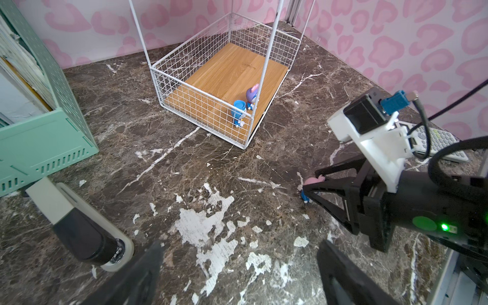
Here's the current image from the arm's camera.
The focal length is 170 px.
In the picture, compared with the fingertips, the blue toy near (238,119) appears higher.
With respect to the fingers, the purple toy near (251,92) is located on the right.
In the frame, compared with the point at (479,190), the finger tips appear lower.
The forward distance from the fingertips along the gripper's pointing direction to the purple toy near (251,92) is 28.6 centimetres.
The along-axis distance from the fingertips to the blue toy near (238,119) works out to 24.7 centimetres.
